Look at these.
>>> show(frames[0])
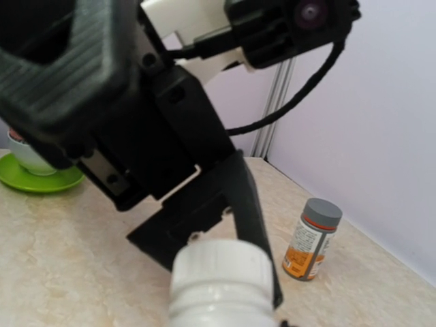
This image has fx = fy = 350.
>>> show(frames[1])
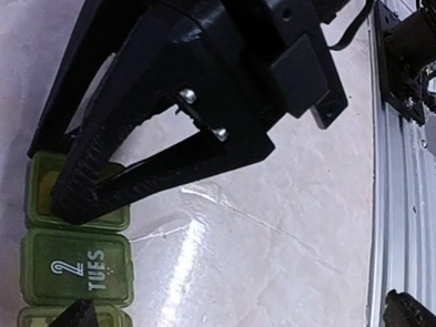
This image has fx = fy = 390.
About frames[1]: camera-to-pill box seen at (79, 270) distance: 13.1 cm
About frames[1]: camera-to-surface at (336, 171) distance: 27.6 cm
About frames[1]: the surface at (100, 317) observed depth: 12.8 cm
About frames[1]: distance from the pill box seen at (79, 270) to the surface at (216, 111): 7.4 cm
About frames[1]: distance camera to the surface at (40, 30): 18.4 cm
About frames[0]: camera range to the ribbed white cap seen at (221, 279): 8.5 cm
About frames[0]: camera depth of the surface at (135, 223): 50.1 cm
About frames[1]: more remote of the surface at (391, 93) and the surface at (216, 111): the surface at (391, 93)
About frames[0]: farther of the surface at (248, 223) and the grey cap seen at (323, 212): the grey cap seen at (323, 212)
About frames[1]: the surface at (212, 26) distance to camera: 9.6 cm
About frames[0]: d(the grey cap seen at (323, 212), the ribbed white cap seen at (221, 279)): 37.8 cm
